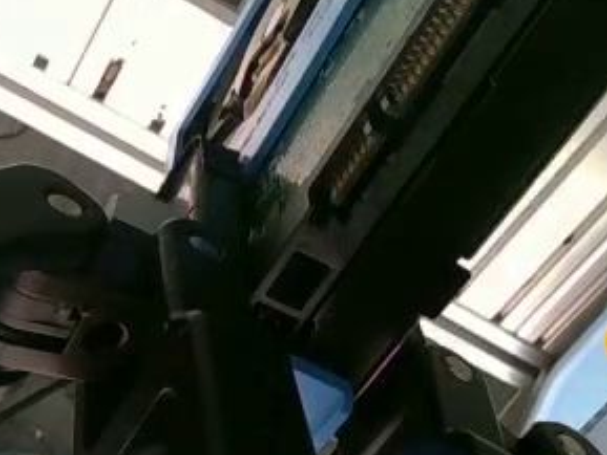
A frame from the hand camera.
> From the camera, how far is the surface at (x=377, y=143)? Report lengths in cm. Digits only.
11.1
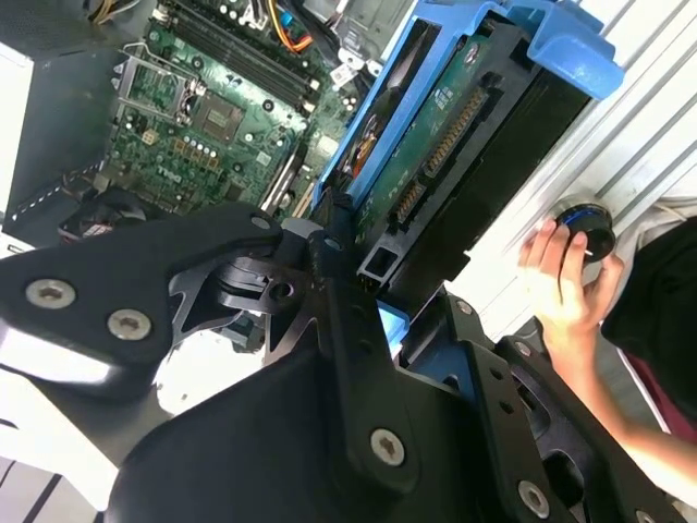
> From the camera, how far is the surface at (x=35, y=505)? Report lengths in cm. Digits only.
114.9
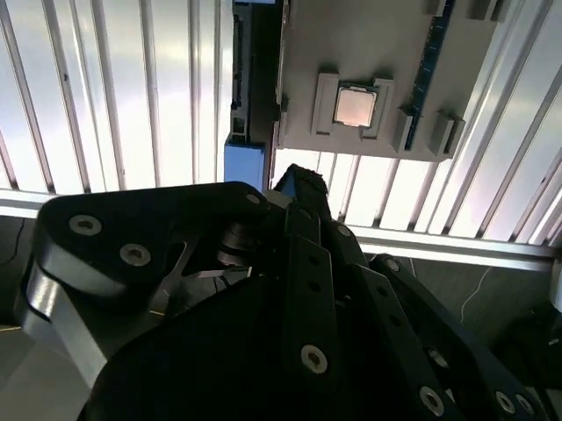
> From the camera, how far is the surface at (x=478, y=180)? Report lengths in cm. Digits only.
35.8
